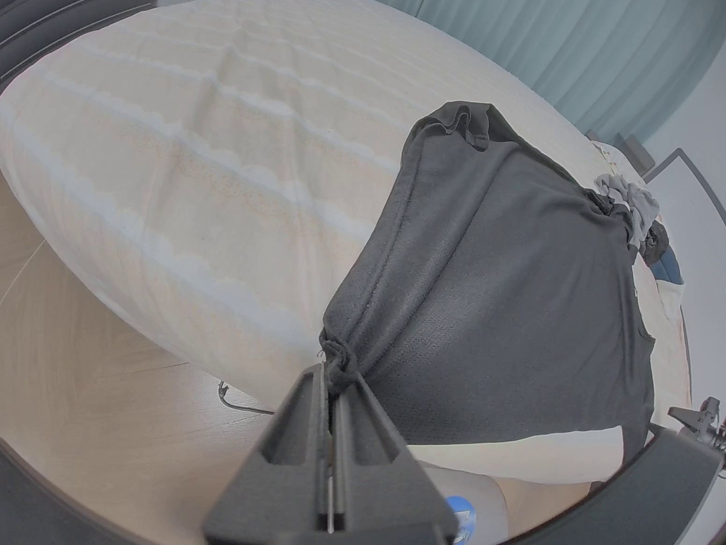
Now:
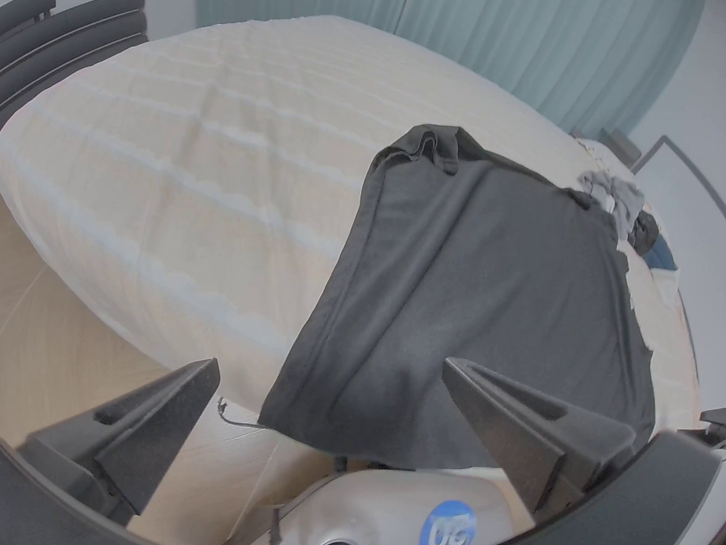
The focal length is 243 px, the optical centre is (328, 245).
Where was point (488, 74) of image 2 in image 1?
[507, 66]
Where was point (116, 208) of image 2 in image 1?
[118, 177]
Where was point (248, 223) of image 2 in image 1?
[271, 199]
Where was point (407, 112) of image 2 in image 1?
[434, 94]
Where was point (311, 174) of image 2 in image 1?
[341, 150]
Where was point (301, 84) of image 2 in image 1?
[326, 56]
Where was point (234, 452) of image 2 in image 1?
[233, 436]
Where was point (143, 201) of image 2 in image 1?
[149, 170]
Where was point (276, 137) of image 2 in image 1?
[301, 107]
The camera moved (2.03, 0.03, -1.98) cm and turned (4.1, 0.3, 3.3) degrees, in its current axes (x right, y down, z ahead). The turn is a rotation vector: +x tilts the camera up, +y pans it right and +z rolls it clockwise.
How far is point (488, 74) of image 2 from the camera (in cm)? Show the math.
In image 1: (507, 66)
Lens distortion: too large to triangulate
Depth ≈ 109.1 cm
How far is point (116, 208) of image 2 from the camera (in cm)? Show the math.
In image 1: (118, 177)
Lens distortion: too large to triangulate
Depth ≈ 15.2 cm
